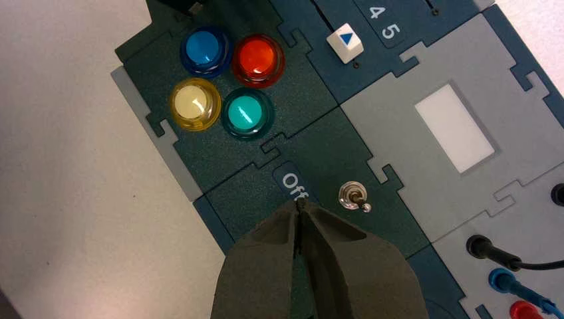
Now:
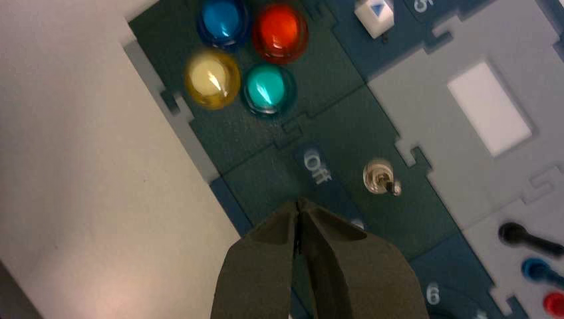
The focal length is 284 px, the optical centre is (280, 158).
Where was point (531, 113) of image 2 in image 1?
[493, 132]
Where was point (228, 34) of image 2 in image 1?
[209, 61]
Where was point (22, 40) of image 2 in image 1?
[17, 61]
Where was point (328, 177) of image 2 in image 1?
[305, 193]
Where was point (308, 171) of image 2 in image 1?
[286, 188]
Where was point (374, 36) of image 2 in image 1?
[345, 61]
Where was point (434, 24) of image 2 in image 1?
[401, 49]
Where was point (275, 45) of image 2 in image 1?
[254, 70]
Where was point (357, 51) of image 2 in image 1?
[330, 75]
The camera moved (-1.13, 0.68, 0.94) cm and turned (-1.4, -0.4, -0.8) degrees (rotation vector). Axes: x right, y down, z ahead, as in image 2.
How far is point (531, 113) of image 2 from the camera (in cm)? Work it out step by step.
Match in image 1: (493, 132)
Lens distortion: small
Corrected for the turn = (493, 132) rotated by (1.4, 0.4, 0.8) degrees = (497, 128)
Disparity in x = 497 − 531 = -34 px
Pixels from centre = 497 − 280 = 217 px
Depth = (focal length × move right − pixels from centre × move ahead) ÷ disparity = (284 × (-1.13) − 217 × 0.94) ÷ (-34) = (-320.92 − 203.98) ÷ (-34) = -524.9 ÷ (-34) = 15.4 cm
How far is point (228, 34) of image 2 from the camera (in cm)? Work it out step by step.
Match in image 1: (209, 61)
Lens distortion: small
Corrected for the turn = (209, 61) rotated by (1.4, 0.4, 0.8) degrees = (212, 52)
Disparity in y = 52 − 34 = 18 px
Pixels from centre = 52 − 158 = -106 px
Depth = (focal length × move down − pixels from centre × move ahead) ÷ disparity = (284 × 0.68 − (-106) × 0.94) ÷ 18 = (193.12 − (-99.64)) ÷ 18 = 292.76 ÷ 18 = 16.3 cm
